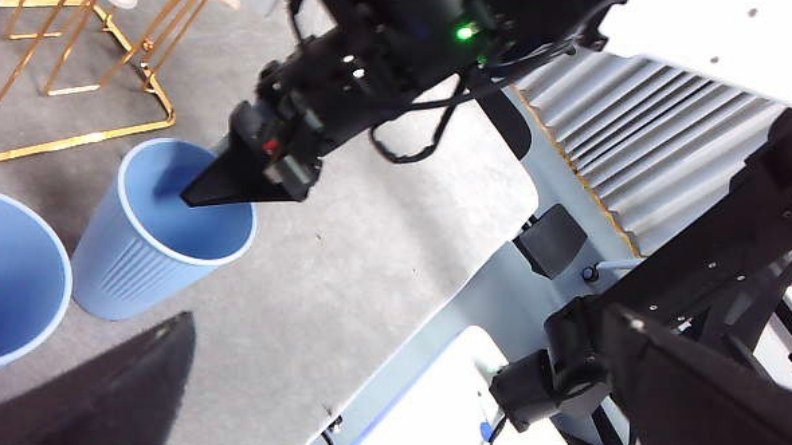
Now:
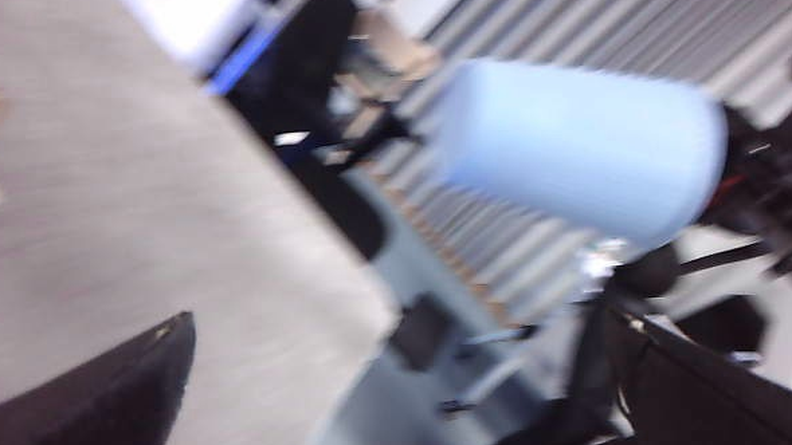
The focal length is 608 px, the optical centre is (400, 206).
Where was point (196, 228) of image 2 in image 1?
hidden
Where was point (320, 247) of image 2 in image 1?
[477, 123]
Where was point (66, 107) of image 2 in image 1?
out of view
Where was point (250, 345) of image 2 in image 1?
[416, 192]
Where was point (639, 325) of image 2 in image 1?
on the gripper
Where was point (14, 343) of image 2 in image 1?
hidden
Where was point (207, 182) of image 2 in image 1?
hidden
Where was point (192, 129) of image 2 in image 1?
out of view
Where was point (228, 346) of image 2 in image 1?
[398, 189]
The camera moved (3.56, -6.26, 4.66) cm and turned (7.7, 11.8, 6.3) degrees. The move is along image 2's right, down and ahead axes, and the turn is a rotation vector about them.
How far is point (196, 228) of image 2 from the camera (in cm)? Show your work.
Match in image 1: hidden, so can't triangulate
Depth by eye ≈ 72.3 cm
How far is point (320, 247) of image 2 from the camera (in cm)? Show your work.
Match in image 1: (477, 123)
Lens distortion: small
With the camera's turn undone = (477, 123) rotated by (-7.7, -11.8, -6.3) degrees = (346, 205)
Disparity in y = 205 - 247 = -42 px
Pixels from centre = 205 - 206 = -1 px
Depth = (focal length × move down - pixels from centre × move ahead) / disparity = (608 × (-6.26) - (-1) × 4.66) / (-42) = (-3806.08 - (-4.66)) / (-42) = -3801.42 / (-42) = 90.5 cm
